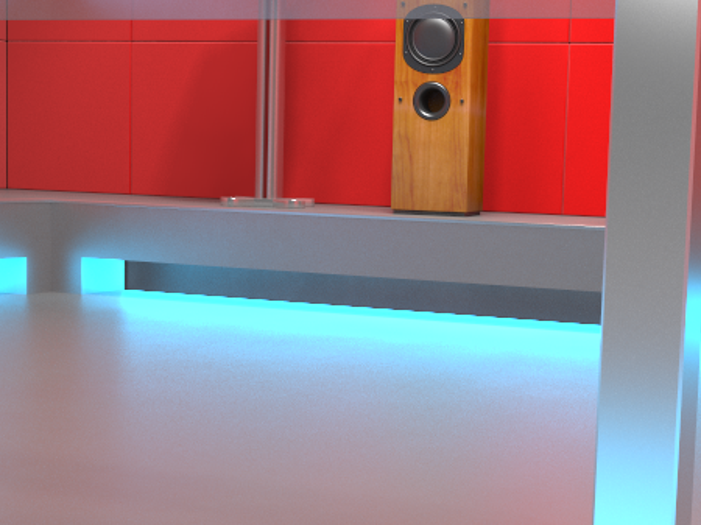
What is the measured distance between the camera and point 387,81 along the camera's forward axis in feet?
14.0

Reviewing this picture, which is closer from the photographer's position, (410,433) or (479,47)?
(410,433)

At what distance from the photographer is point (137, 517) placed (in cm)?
145

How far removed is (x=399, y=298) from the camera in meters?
3.64

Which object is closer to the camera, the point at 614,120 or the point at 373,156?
the point at 614,120

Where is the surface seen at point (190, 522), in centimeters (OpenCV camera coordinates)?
(-16, 27, 143)

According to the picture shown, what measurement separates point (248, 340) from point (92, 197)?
1518 mm

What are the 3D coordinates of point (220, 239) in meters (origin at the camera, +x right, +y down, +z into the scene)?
(-0.33, -0.06, 3.63)

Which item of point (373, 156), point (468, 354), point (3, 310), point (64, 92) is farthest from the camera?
point (64, 92)

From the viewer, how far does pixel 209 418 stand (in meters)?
2.02

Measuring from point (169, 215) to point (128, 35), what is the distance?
1180 mm

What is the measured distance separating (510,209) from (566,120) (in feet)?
1.03

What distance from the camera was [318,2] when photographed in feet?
3.05

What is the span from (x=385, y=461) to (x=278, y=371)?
78 centimetres

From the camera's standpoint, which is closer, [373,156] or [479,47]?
[479,47]

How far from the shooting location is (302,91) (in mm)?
4399

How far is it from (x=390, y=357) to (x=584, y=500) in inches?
46.7

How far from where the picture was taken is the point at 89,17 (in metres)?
1.11

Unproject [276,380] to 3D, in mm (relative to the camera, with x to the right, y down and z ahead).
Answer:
(-125, 203, 2386)

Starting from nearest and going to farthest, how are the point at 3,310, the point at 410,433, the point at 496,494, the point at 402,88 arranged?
1. the point at 496,494
2. the point at 410,433
3. the point at 3,310
4. the point at 402,88

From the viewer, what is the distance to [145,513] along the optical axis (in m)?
1.47

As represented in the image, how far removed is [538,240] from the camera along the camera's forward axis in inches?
128

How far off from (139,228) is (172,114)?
0.96 meters
